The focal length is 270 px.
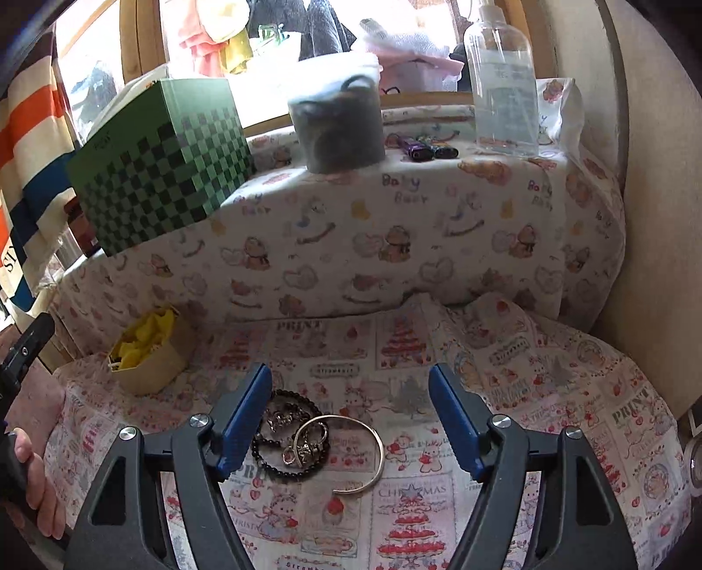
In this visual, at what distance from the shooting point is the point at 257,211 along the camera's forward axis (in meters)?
0.22

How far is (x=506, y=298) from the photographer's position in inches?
9.49

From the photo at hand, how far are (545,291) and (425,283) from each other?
5.36 inches

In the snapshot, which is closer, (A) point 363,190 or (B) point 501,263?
(A) point 363,190

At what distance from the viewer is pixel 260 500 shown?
143 millimetres

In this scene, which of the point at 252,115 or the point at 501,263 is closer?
the point at 501,263

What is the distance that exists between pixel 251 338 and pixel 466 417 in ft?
0.85

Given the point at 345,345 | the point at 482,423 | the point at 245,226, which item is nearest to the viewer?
the point at 482,423

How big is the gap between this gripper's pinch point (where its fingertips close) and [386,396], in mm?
90

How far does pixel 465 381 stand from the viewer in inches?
7.11

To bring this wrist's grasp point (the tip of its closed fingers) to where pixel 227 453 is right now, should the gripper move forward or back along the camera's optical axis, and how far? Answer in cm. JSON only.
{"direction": "back", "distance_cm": 6.6}

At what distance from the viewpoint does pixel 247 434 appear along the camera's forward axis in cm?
8.0

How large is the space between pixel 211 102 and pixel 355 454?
334 millimetres

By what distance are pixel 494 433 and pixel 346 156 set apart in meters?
0.22

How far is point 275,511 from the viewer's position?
136 mm

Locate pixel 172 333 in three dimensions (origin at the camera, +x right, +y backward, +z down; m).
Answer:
(-0.196, -0.247, 0.041)

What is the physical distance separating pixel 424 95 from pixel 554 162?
7.53 inches

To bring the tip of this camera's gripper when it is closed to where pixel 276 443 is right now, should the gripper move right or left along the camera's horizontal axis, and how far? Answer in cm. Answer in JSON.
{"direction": "left", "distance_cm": 5.8}

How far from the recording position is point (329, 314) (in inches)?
11.64

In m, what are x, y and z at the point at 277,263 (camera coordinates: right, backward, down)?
(-0.071, -0.253, -0.031)

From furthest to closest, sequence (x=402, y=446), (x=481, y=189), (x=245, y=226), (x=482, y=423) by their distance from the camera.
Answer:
(x=245, y=226)
(x=481, y=189)
(x=402, y=446)
(x=482, y=423)

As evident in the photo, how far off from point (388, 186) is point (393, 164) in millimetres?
24

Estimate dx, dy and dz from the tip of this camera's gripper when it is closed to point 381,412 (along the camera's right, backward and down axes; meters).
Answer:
(0.023, -0.064, 0.054)

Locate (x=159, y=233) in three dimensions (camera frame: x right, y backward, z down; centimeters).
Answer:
(-18.4, -20.6, -6.0)

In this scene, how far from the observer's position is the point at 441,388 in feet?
0.32

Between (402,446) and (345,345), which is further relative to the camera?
(345,345)

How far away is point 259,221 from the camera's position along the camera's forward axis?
0.23 metres
